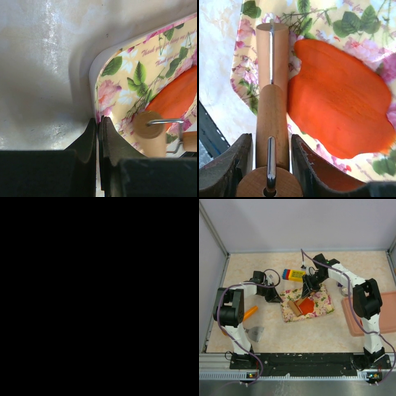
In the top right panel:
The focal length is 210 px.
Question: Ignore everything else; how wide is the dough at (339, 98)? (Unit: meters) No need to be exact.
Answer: about 0.11 m

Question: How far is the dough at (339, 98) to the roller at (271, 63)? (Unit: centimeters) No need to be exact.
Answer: about 7 cm

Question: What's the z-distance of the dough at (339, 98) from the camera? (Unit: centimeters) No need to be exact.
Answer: about 19 cm

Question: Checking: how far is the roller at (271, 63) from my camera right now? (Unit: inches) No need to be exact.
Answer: about 8 in

